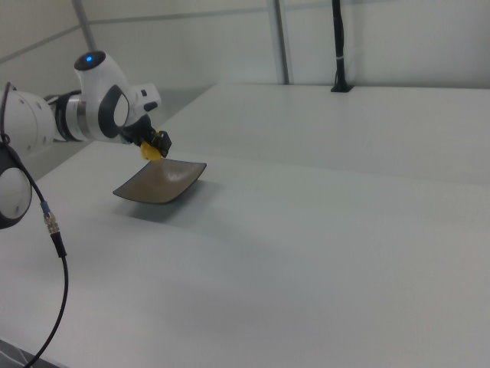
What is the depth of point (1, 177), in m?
0.597
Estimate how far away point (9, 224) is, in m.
0.624
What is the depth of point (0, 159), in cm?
61.2
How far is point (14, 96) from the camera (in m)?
0.721
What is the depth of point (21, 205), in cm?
62.2
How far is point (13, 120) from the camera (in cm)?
68.9
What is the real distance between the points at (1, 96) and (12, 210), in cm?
20.0
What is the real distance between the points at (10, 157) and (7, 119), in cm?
8.4
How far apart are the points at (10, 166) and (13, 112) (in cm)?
12.1
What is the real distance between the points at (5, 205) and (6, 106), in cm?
17.2
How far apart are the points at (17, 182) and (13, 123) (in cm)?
12.2
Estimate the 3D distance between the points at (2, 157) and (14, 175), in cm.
3.0
